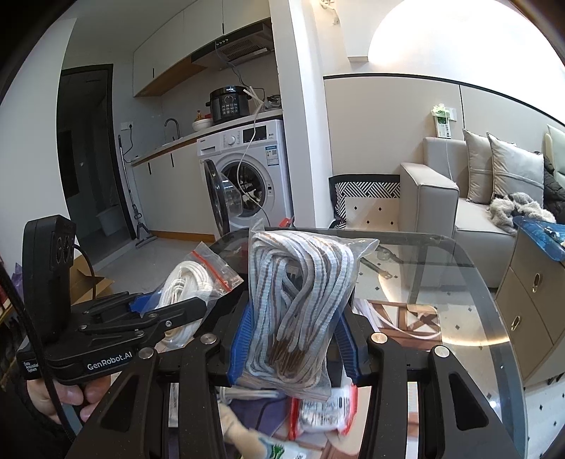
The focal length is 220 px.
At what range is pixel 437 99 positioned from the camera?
1006mm

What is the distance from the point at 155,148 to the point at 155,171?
1.985 ft

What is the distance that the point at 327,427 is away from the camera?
14.6 cm

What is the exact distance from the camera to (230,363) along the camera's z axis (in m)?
0.068

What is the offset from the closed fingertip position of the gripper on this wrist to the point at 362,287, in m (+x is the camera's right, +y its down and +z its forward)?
(0.126, 0.043, 0.251)

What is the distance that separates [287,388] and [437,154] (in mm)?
1538

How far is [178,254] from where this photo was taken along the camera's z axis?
1621mm

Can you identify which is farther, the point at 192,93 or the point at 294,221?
the point at 192,93

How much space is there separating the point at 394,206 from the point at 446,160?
1.799ft

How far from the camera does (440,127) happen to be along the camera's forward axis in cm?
106.0

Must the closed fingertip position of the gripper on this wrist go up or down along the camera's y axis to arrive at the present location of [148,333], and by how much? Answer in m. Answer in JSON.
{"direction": "down", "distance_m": 0.021}

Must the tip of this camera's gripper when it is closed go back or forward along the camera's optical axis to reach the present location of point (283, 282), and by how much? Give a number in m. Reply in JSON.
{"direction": "back", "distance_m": 0.024}

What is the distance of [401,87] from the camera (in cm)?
108.2

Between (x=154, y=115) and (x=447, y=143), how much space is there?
2853mm

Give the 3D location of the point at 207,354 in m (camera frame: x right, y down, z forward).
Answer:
(-0.032, 0.041, 0.070)

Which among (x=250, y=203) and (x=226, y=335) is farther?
(x=250, y=203)

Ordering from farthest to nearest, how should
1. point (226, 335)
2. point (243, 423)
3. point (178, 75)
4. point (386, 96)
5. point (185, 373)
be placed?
point (178, 75)
point (386, 96)
point (243, 423)
point (226, 335)
point (185, 373)

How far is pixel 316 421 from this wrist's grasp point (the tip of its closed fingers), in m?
0.134

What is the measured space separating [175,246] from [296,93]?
1604 mm

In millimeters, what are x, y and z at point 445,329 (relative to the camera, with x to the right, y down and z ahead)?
(223, 125, 241)

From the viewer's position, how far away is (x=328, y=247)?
0.100 meters

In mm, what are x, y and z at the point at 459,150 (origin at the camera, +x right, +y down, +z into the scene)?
(1094, -622, 1012)

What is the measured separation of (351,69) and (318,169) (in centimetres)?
91.2

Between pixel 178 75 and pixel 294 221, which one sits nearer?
pixel 294 221

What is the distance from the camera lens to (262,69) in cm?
134.9

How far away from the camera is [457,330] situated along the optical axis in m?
0.233

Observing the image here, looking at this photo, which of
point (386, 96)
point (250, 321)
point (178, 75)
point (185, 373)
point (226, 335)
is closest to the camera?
point (185, 373)
